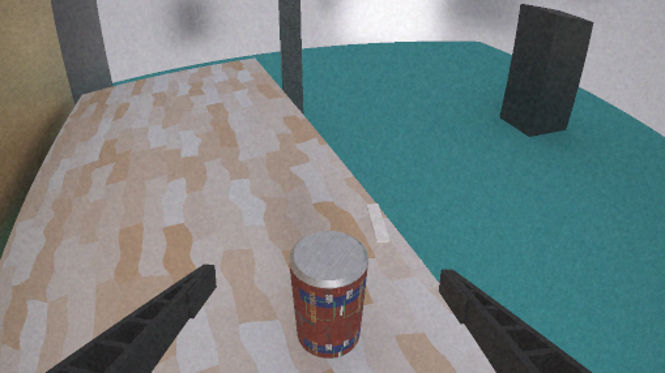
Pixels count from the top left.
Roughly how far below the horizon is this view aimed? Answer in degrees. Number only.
35
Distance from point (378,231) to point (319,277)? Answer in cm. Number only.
23.2
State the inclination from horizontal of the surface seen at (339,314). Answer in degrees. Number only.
90
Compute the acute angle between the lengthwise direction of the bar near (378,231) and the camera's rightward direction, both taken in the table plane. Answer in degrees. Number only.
84
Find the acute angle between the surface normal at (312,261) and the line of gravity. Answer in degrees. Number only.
0
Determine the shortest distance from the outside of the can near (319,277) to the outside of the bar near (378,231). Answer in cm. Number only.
12.2
